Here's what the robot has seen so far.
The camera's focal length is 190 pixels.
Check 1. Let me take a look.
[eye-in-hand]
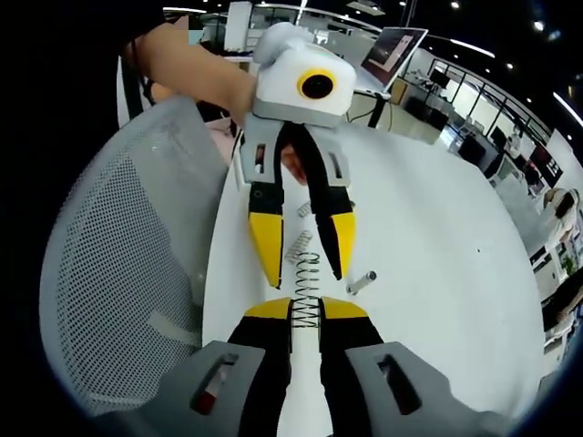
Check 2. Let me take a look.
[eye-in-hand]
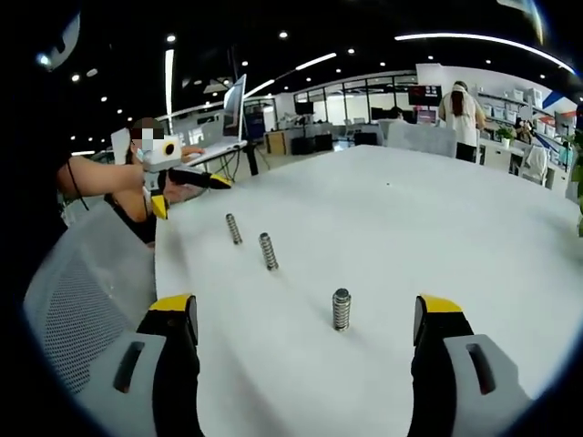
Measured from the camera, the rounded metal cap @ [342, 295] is 14.9 centimeters away.
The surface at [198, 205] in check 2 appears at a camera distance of 57.6 centimeters.
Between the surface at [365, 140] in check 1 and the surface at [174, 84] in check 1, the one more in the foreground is the surface at [174, 84] in check 1.
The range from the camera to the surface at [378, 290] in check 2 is 20.7 centimeters.
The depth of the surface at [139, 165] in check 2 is 28.4 centimeters.
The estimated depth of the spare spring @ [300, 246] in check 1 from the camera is 26.9 centimeters.
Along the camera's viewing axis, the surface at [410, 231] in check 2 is 29.9 centimeters out.
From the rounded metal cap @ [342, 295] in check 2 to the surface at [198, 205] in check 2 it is 57.6 centimeters.
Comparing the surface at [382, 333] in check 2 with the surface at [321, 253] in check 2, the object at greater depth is the surface at [321, 253] in check 2.
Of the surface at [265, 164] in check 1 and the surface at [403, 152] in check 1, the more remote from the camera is the surface at [403, 152] in check 1.
